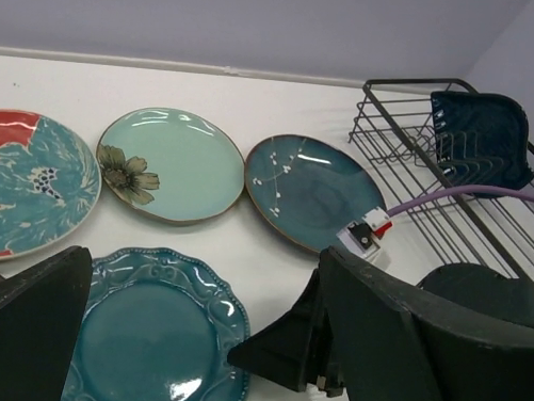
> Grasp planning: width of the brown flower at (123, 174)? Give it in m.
0.074 metres
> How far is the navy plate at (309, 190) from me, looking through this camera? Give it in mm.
599 millimetres
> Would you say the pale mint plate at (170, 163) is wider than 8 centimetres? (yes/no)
yes
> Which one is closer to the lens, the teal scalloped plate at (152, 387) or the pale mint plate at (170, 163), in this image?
the teal scalloped plate
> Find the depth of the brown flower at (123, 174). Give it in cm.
52.1 centimetres
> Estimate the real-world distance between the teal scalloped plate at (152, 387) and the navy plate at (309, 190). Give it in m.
0.345 metres
